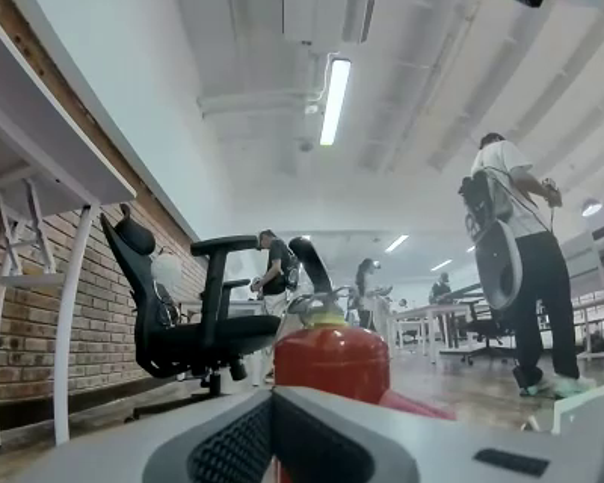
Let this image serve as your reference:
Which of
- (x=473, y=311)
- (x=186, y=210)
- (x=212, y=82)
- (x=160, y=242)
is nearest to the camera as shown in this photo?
(x=160, y=242)

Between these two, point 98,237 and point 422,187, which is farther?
point 422,187

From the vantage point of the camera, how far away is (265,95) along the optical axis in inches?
89.74

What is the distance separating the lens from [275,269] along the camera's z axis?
90.80 inches

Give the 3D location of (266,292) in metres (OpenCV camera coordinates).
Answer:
(-0.362, 0.520, 2.285)

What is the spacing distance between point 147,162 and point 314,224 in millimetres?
2979

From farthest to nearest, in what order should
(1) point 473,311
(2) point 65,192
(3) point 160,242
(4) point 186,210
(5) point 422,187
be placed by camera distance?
1. (5) point 422,187
2. (1) point 473,311
3. (4) point 186,210
4. (3) point 160,242
5. (2) point 65,192

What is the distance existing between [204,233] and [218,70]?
1.84 m

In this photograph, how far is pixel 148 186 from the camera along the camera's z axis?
1.39 meters

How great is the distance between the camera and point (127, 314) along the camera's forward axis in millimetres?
1096

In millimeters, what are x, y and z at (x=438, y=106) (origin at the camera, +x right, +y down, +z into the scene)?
(1994, -1987, 2960)

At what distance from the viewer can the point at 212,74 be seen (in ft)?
7.21

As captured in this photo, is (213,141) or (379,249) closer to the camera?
(213,141)

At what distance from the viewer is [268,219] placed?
3.87 m

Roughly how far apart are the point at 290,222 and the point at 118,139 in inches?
119.45

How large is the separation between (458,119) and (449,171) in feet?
4.10

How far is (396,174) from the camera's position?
164.93 inches

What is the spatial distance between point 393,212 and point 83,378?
459.4 centimetres

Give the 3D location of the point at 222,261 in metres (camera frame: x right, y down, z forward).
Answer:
(-0.264, 0.065, 0.731)

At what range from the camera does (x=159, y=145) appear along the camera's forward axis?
4.657 feet

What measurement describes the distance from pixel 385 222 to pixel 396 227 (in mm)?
229

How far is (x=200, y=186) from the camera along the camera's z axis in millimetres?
2256

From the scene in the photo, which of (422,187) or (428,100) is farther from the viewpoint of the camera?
(422,187)
